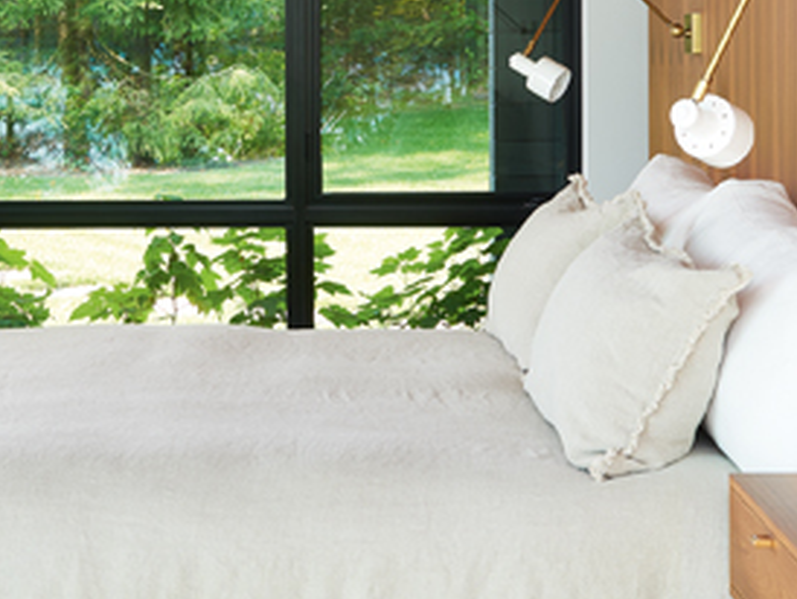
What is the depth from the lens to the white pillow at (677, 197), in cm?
394.1
